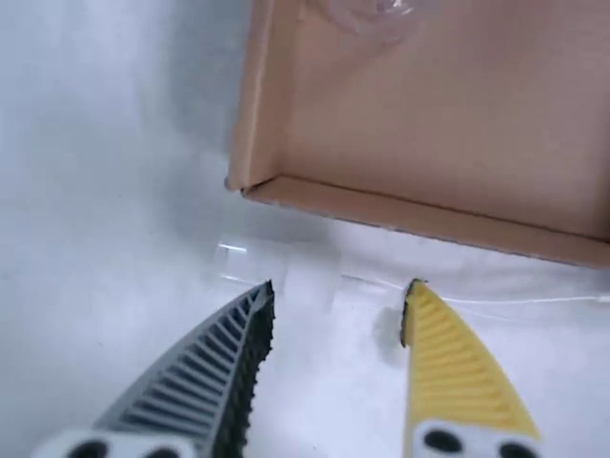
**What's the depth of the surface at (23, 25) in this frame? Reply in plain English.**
In camera coordinates, the surface at (23, 25) has a depth of 5.5 in.

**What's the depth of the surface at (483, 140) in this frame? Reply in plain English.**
In camera coordinates, the surface at (483, 140) has a depth of 5.6 in.

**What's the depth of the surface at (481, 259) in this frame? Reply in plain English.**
In camera coordinates, the surface at (481, 259) has a depth of 6.1 in.

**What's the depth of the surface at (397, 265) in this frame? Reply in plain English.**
In camera coordinates, the surface at (397, 265) has a depth of 6.2 in.

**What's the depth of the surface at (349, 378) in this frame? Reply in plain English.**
In camera coordinates, the surface at (349, 378) has a depth of 6.6 in.

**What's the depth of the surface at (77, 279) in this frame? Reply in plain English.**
In camera coordinates, the surface at (77, 279) has a depth of 6.3 in.

